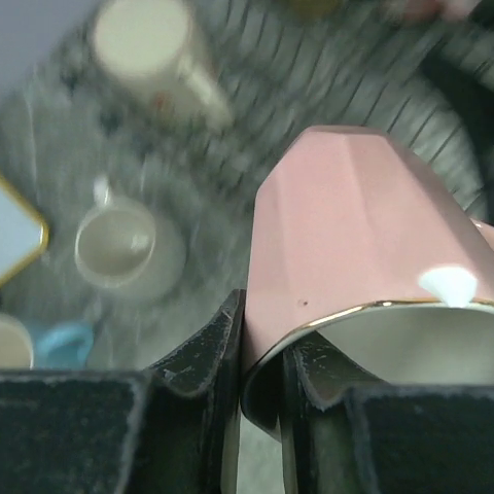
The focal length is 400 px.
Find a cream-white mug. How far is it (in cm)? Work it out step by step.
Pixel: (148, 41)
Edges: (118, 82), (207, 49)
Span in pixels = sqrt((207 - 118)^2 + (82 - 49)^2) = 95 px
Physical span: about 9.3 cm
Depth = focal length * physical span / span in pixels = 400 * 9.3 / 95 = 39.2 cm
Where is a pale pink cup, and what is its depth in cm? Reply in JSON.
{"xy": [367, 257], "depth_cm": 10.3}
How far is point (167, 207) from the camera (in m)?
0.47
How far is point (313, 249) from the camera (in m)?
0.12
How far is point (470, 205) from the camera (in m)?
0.42
